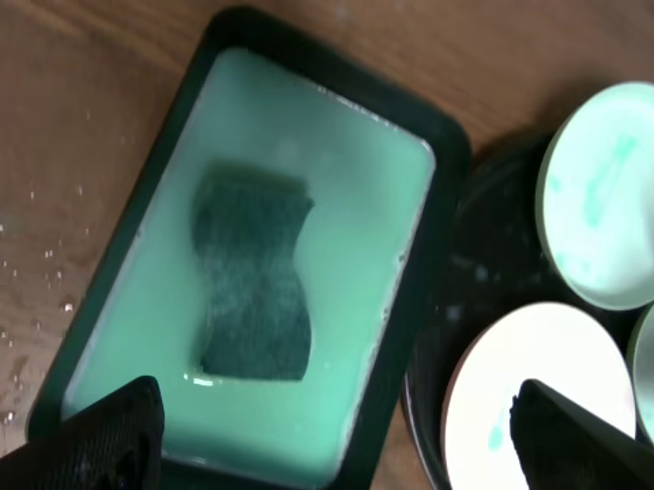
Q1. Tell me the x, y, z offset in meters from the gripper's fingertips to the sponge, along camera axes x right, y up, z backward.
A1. (-0.050, 0.054, -0.165)

